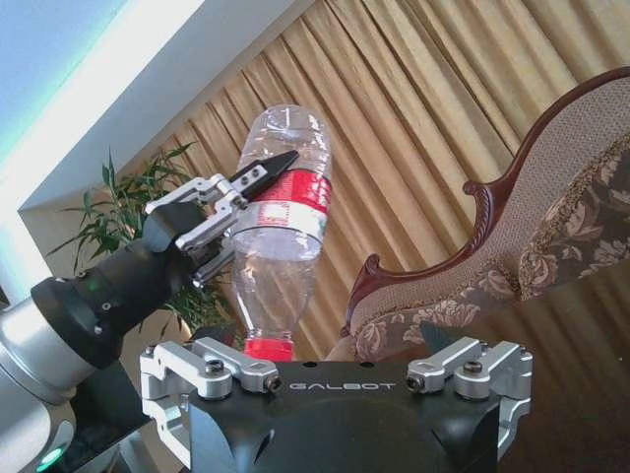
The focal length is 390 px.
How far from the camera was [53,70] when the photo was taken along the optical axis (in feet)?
6.199

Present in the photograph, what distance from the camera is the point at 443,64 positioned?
6.795 feet

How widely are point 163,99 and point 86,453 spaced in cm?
203.0

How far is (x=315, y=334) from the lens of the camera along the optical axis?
2675 millimetres

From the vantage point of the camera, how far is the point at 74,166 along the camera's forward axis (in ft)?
7.689

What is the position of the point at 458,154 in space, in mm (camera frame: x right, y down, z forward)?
(812, -465, 2111)

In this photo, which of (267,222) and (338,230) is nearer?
(267,222)

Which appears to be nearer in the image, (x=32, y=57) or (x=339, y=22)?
(x=32, y=57)

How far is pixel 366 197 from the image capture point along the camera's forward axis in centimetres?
238.5

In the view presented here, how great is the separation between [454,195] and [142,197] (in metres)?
1.798

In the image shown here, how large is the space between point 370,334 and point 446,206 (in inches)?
38.38

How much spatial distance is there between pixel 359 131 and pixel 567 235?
4.382 ft

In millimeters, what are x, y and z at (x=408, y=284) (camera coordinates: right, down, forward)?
(458, 214, 1811)

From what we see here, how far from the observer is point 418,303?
165.7 centimetres

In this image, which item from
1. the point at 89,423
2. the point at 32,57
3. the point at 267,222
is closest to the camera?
the point at 267,222

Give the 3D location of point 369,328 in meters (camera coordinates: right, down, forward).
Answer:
(0.256, 0.389, 1.669)

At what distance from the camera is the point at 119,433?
2.149m

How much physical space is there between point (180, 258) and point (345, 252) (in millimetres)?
2287

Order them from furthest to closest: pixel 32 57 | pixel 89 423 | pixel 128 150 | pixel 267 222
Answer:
pixel 128 150 → pixel 89 423 → pixel 32 57 → pixel 267 222

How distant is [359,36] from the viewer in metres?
2.224

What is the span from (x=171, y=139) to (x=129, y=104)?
76.3 cm

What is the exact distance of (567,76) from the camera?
1890mm

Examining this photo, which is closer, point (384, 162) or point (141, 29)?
point (141, 29)
